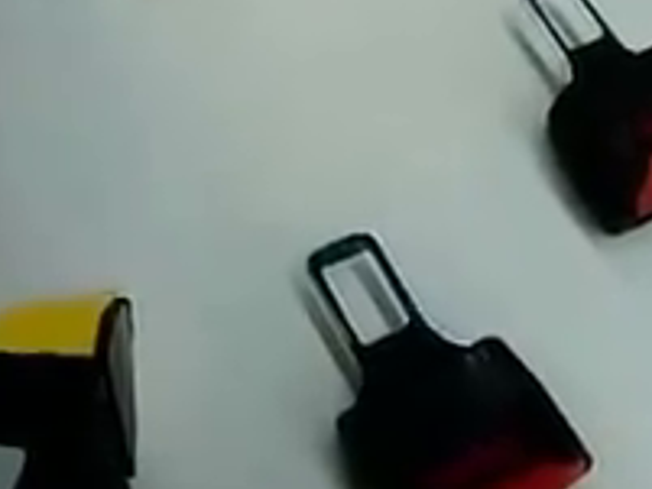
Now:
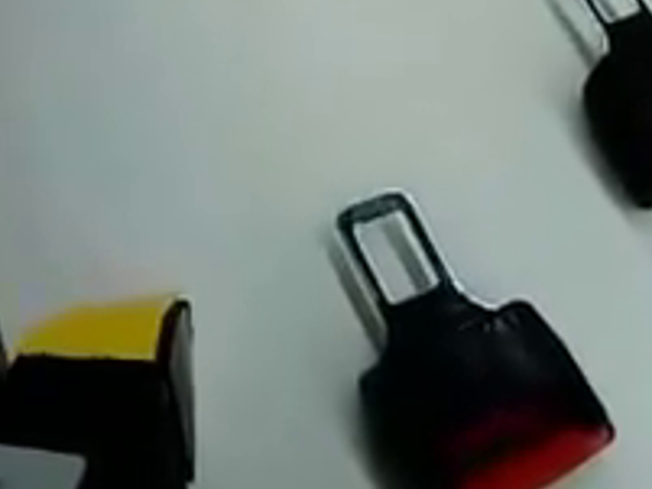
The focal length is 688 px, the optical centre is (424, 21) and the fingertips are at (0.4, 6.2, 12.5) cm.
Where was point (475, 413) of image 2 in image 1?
[452, 448]
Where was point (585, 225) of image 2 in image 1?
[554, 253]
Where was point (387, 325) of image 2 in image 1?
[362, 365]
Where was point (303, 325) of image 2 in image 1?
[274, 362]
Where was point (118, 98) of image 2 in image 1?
[83, 140]
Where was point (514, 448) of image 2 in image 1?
[492, 481]
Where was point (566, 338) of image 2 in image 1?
[538, 372]
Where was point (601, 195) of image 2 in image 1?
[569, 223]
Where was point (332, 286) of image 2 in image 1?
[304, 327]
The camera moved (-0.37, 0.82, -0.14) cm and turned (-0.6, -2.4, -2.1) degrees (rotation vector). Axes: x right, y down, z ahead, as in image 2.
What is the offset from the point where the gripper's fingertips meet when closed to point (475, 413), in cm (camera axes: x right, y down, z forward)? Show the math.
In image 1: (452, 448)
Lens distortion: too large to triangulate
Depth ≈ 14.2 cm
Right of the camera ≈ 1.2 cm
Down from the camera ≈ 9.2 cm
Offset = (right, down, depth) - fingertips = (1.2, 9.2, 14.2) - (0.4, 6.2, 12.5) = (0.8, 3.0, 1.7) cm
Between the fingers? no
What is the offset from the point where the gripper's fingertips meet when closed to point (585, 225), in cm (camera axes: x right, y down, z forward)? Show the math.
In image 1: (554, 253)
Lens distortion: too large to triangulate
Depth ≈ 19.9 cm
Right of the camera ≈ 4.9 cm
Down from the camera ≈ 6.2 cm
Offset = (right, down, depth) - fingertips = (4.9, 6.2, 19.9) - (0.4, 6.2, 12.5) = (4.5, 0.0, 7.4) cm
Between the fingers? no
